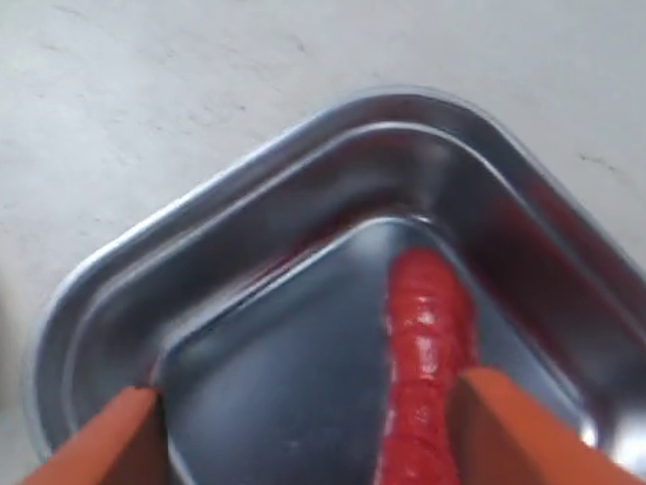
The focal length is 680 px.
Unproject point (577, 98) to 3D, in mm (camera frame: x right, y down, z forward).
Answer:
(94, -53, 256)

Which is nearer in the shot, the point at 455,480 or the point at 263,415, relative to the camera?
the point at 455,480

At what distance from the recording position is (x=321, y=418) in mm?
222

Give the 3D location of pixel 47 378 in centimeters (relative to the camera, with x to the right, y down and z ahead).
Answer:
(-7.2, 3.6, 17.7)

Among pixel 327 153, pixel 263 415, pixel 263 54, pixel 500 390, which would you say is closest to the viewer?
pixel 500 390

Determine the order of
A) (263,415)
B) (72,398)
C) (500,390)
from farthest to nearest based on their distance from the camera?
(263,415)
(72,398)
(500,390)

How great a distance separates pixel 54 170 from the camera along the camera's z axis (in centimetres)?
26.0

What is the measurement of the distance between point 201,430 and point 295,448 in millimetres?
32

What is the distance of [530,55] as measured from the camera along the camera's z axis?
0.263 m

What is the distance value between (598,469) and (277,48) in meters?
0.219

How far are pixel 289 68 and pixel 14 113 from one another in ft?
0.363

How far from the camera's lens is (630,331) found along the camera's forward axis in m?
0.182

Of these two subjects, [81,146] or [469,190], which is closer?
[469,190]

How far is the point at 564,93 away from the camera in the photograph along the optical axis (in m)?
0.257

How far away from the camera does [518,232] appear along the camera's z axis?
0.659 ft

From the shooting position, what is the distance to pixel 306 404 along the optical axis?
0.224m

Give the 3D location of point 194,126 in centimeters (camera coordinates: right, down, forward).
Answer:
(-4.9, -4.5, 26.2)

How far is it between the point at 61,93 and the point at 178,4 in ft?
0.196

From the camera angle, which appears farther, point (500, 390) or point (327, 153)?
point (327, 153)

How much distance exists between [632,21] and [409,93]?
0.422ft

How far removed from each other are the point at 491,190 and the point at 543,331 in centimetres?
5.2

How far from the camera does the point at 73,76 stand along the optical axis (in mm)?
273

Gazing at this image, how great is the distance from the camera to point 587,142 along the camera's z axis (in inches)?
9.83
